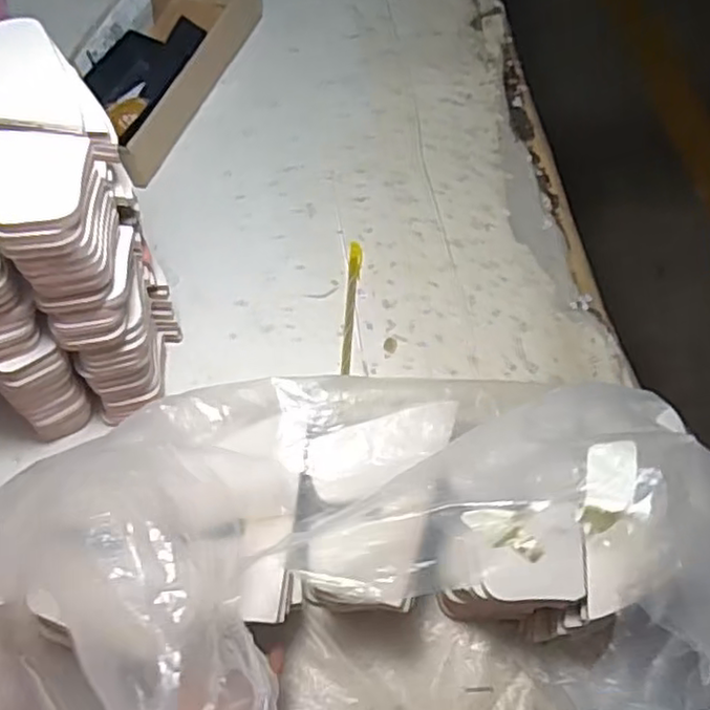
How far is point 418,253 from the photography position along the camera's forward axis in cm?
69.2

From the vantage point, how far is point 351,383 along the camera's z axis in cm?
50.3

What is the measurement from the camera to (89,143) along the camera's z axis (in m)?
0.43

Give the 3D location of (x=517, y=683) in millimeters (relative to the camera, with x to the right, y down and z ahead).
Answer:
(120, 242, 510)

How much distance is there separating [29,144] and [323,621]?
38.5 centimetres

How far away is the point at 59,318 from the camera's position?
472mm

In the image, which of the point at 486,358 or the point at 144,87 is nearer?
the point at 486,358

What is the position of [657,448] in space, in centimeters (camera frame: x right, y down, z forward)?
(16.0, 5.0, 38.2)

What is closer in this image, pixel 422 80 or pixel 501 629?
pixel 501 629

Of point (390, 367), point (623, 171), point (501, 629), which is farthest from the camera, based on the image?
point (623, 171)

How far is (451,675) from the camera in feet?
1.69

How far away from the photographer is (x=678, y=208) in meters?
1.58

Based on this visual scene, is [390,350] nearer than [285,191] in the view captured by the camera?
Yes

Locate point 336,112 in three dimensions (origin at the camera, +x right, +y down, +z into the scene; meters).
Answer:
(-0.021, -0.256, 0.773)

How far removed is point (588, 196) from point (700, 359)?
0.43 metres

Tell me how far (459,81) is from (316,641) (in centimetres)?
59.9

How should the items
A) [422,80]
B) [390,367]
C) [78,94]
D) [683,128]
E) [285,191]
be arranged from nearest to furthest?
[78,94], [390,367], [285,191], [422,80], [683,128]

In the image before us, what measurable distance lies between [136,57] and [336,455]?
531 mm

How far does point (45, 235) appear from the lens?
0.40 meters

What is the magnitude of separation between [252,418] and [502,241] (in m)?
0.34

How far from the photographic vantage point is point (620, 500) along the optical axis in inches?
13.63

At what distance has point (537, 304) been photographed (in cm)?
66.2

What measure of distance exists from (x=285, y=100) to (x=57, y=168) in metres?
0.41
